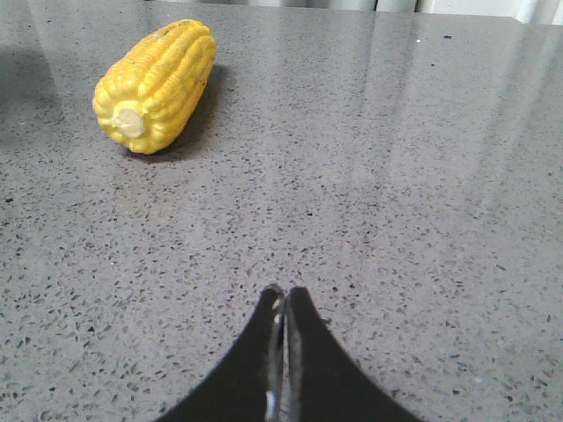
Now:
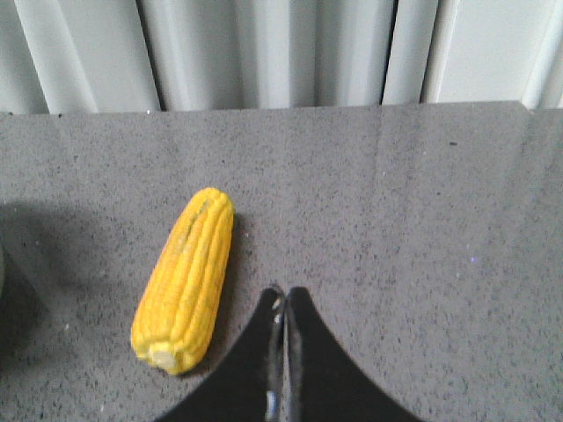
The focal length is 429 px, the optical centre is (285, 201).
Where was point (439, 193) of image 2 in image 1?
[433, 65]
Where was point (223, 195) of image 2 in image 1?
[205, 27]
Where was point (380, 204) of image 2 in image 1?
[372, 68]
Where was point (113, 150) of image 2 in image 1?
[89, 18]
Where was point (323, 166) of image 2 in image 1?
[313, 43]
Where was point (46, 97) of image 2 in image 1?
out of view
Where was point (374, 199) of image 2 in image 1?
[365, 65]
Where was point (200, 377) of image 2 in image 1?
[170, 164]
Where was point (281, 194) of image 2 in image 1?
[267, 57]
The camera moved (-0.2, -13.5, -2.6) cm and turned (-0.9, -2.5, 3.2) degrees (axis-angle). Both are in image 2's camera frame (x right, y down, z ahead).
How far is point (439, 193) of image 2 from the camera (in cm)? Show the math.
Same point in image 1: (433, 65)
Lens distortion: small
Corrected for the turn = (433, 65) rotated by (0.9, 2.5, -3.2) degrees = (447, 47)
Disparity in y = 47 - 193 = -146 px
Pixels from centre = 47 - 201 = -154 px
Depth = (focal length * move down - pixels from centre * move ahead) / disparity = (429 * (-13.5) - (-154) * (-2.6)) / (-146) = (-5791.5 - 400.4) / (-146) = -6191.9 / (-146) = 42.4 cm
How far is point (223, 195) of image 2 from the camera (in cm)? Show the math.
Same point in image 1: (205, 27)
Lens distortion: small
Corrected for the turn = (205, 27) rotated by (0.9, 2.5, -3.2) degrees = (214, 25)
Disparity in y = 25 - 195 = -170 px
Pixels from centre = 25 - 201 = -176 px
Depth = (focal length * move down - pixels from centre * move ahead) / disparity = (429 * (-13.5) - (-176) * (-2.6)) / (-170) = (-5791.5 - 457.6) / (-170) = -6249.1 / (-170) = 36.8 cm
